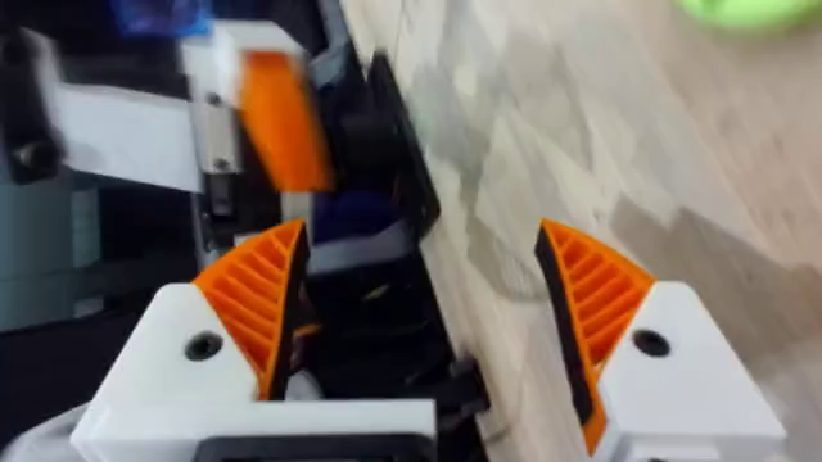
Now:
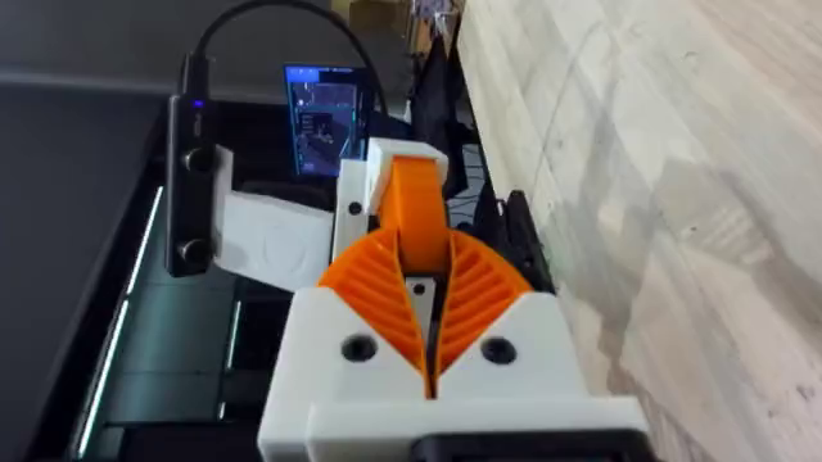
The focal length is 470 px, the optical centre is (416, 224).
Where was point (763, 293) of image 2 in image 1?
[578, 148]
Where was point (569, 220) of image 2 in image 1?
[429, 83]
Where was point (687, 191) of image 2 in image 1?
[527, 60]
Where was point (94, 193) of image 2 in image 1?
out of view
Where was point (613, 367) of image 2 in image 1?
[469, 215]
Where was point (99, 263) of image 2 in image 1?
out of view
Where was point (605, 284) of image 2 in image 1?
[462, 144]
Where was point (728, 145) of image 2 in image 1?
[559, 19]
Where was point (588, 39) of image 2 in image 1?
out of view
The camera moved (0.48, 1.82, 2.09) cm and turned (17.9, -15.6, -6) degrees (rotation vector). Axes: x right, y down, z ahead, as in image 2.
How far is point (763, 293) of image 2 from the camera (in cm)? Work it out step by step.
In image 1: (578, 148)
Lens distortion: small
Without the rotation = (578, 148) rotated by (-17.9, 15.6, 6) degrees = (743, 324)
Shift in y = 324 - 293 = 31 px
Pixels from centre = 324 - 224 = 100 px
Depth = (focal length * move down - pixels from centre * move ahead) / shift = (470 * 1.82 - 100 * 2.09) / 31 = (855.4 - 209) / 31 = 646.4 / 31 = 20.9 cm
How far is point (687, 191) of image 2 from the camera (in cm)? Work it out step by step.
In image 1: (527, 60)
Lens distortion: small
Without the rotation = (527, 60) rotated by (-17.9, 15.6, 6) degrees = (675, 224)
Shift in y = 224 - 191 = 33 px
Pixels from centre = 224 - 224 = 0 px
Depth = (focal length * move down - pixels from centre * move ahead) / shift = (470 * 1.82 - 0 * 2.09) / 33 = (855.4 - 0) / 33 = 855.4 / 33 = 25.9 cm
